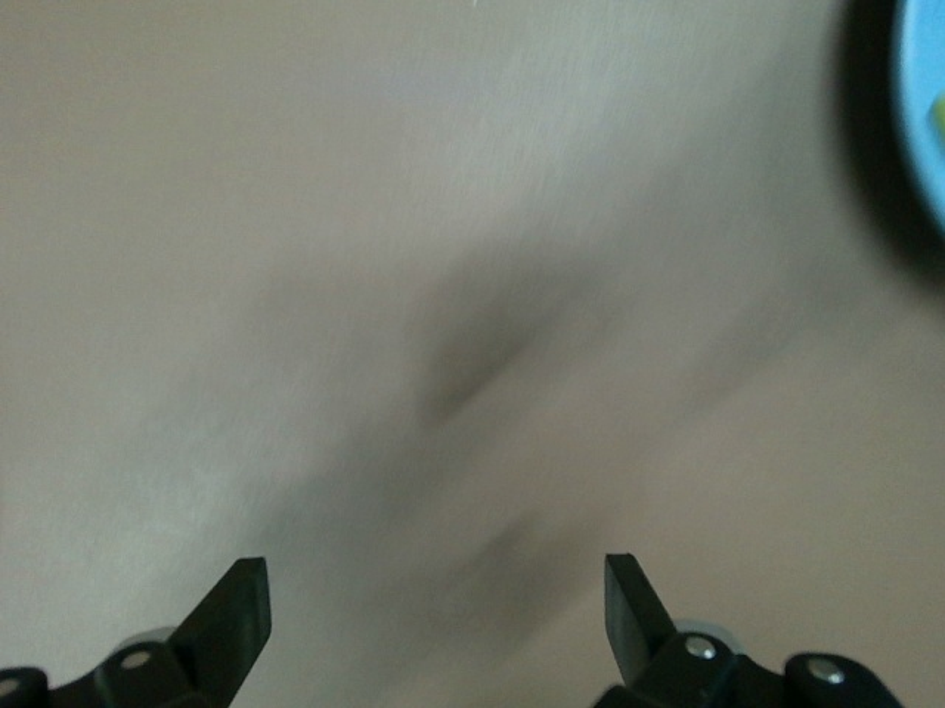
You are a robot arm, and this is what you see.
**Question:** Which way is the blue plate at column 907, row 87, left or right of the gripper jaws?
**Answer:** Right

